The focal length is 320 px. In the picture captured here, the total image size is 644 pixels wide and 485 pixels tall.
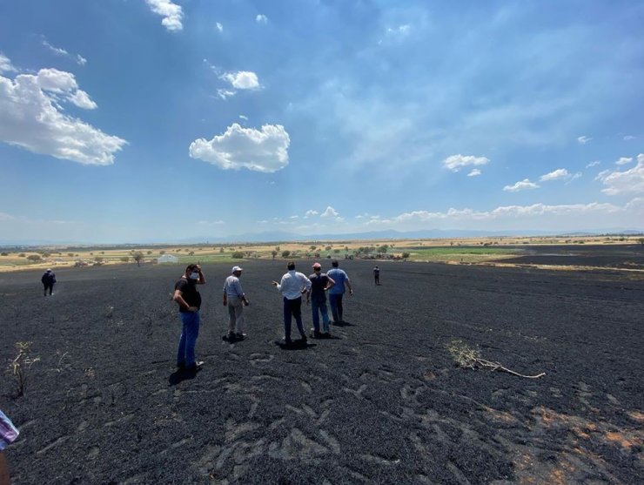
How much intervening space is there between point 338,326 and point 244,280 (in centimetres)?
1694

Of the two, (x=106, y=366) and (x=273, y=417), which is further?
(x=106, y=366)

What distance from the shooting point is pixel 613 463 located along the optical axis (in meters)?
3.93

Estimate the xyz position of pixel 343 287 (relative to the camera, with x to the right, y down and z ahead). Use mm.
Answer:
(700, 1486, 10352)

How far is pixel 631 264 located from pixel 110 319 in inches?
1951

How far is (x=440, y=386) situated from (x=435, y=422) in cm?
137

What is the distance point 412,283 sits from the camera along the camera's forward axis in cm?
2383

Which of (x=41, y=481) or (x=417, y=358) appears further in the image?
(x=417, y=358)

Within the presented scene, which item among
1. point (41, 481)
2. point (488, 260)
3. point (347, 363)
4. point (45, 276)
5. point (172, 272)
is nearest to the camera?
point (41, 481)

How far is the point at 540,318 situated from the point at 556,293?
313 inches

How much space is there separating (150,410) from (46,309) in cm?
1378

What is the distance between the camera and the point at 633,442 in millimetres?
4367

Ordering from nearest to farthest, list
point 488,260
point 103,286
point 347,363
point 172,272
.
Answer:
point 347,363, point 103,286, point 172,272, point 488,260

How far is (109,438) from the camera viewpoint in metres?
4.27

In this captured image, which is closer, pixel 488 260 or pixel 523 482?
pixel 523 482

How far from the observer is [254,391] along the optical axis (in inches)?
222

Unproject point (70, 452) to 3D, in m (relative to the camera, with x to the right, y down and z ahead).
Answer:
(-3.17, 2.65, 3.98)

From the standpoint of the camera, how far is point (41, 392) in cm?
573

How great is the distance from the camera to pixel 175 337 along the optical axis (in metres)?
9.14

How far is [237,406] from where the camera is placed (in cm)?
512

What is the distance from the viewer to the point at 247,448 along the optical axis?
4.05 metres

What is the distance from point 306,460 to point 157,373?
13.4 feet

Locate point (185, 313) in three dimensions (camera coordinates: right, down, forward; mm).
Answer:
(-2623, 1358, 6070)
